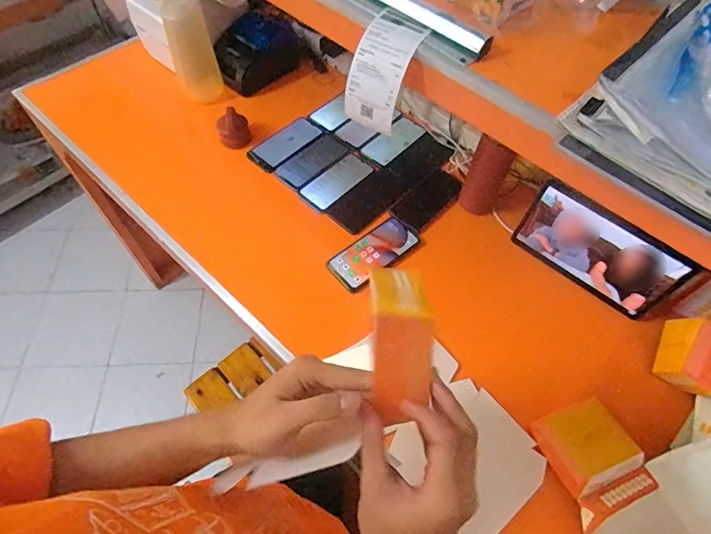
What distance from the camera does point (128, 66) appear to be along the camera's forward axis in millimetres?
1047

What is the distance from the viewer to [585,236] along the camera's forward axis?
0.676 meters

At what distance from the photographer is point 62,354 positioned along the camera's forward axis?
1.506 m

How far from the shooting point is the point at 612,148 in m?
0.475

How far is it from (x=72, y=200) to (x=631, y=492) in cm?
192.6

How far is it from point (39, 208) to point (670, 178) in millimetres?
1936

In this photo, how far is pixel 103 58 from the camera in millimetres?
1031

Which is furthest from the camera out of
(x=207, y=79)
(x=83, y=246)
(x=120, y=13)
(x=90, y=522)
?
(x=83, y=246)

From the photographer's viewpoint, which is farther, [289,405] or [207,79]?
[207,79]

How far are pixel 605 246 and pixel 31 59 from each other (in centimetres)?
224.8

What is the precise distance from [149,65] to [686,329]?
3.902 feet

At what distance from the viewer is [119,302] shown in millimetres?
1585

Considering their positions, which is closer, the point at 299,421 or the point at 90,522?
the point at 90,522

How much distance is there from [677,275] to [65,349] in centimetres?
173.5

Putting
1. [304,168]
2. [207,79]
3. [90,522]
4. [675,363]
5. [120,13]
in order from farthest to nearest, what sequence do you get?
[120,13] > [207,79] > [304,168] > [675,363] > [90,522]

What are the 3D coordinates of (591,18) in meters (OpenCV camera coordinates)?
(0.303, -0.318, 0.560)

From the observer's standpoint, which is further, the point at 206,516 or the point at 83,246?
the point at 83,246

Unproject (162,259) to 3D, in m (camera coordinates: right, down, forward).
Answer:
(-0.690, -0.026, 1.561)

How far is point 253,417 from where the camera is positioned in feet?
1.107

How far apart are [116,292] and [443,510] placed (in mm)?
1602

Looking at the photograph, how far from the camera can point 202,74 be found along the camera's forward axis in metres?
0.986

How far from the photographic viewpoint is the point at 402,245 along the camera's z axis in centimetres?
79.6

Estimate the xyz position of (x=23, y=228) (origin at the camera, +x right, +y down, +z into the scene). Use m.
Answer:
(-1.240, -0.145, 1.631)
